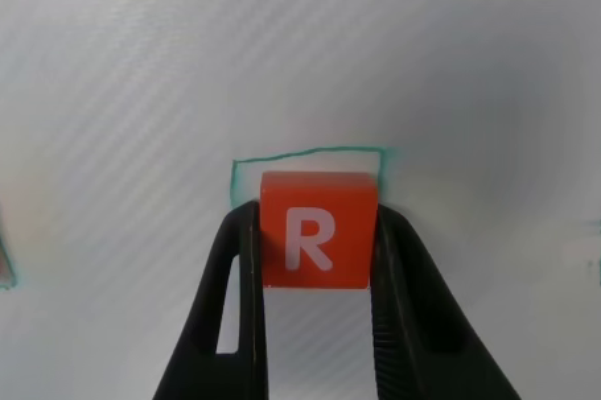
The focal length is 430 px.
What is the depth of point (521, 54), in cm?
10.8
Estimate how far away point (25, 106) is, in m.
0.113
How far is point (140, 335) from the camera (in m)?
0.139
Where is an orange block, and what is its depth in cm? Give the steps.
Position in the image: (316, 203)
Endpoints: (261, 228), (374, 231)
Span in the image = sqrt((374 - 261)^2 + (231 - 228)^2) = 113 px
Physical span: about 2.9 cm
Distance from the camera = focal length * physical span / span in the image = 430 * 2.9 / 113 = 11.0 cm
